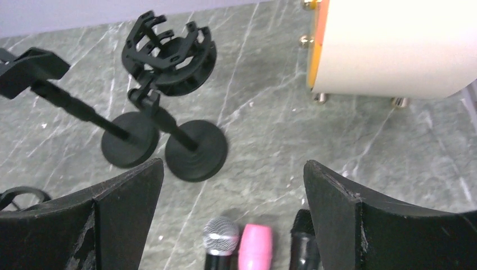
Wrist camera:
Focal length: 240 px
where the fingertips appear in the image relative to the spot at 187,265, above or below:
above
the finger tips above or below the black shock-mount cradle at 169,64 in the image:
below
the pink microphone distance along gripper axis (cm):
1.5
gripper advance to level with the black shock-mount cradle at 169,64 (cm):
12.8
